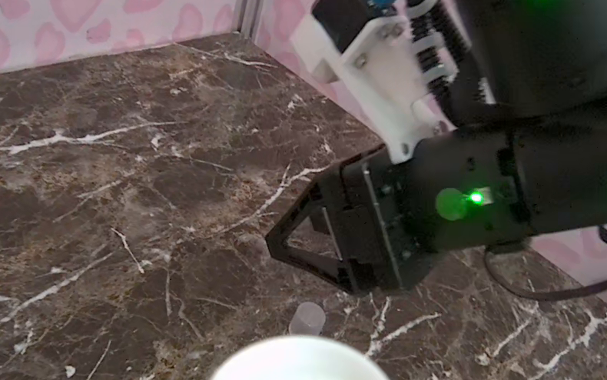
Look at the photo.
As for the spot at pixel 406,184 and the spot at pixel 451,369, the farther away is the spot at pixel 451,369.
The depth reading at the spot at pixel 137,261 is 437 mm.
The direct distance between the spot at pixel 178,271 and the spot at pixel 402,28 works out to 276 mm.
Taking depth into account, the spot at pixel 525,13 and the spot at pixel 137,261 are 353 mm apart.
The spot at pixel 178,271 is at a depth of 443 mm.
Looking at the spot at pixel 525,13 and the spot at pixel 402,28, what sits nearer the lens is the spot at pixel 525,13.
